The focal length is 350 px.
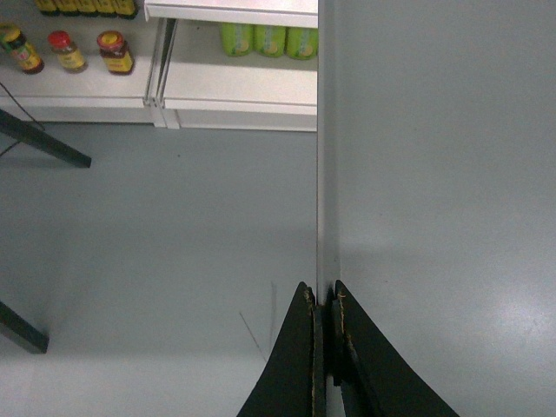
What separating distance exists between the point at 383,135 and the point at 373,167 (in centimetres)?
1.2

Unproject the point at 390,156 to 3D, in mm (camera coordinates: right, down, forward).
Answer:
(35, -20, 120)

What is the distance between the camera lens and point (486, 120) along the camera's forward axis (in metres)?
0.126

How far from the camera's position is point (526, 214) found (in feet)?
0.403

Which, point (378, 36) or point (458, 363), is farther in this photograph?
point (378, 36)

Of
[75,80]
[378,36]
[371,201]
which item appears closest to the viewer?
[371,201]

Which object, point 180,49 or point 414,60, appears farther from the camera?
point 180,49

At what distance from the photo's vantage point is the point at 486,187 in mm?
118

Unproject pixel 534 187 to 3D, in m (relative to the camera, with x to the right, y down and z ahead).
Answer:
(0.091, -0.010, 0.128)

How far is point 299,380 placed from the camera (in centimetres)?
6.5

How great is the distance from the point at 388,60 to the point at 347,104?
2.2cm

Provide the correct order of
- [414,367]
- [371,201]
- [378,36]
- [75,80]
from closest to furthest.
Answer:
1. [414,367]
2. [371,201]
3. [378,36]
4. [75,80]

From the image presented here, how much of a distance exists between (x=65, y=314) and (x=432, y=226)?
3.358ft

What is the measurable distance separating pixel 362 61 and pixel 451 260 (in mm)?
83

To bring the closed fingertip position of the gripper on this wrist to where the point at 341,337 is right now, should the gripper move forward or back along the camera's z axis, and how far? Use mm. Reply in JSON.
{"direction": "back", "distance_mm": 21}

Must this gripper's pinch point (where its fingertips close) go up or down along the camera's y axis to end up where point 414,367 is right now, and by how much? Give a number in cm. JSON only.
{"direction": "down", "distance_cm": 2.0}

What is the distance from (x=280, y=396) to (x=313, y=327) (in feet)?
0.086

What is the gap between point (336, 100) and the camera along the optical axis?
0.145 m

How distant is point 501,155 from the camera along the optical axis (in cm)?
12.2

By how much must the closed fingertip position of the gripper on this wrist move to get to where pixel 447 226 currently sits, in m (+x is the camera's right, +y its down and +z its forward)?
(0.043, -0.019, 0.012)

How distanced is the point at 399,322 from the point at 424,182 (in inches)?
1.85

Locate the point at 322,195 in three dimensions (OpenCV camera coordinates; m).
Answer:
(0.014, -0.008, 0.132)

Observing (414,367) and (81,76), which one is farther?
(81,76)

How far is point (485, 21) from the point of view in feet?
0.492

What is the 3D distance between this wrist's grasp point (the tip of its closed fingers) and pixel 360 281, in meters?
0.020

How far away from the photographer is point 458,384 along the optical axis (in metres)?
0.096

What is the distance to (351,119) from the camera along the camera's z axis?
0.135 metres
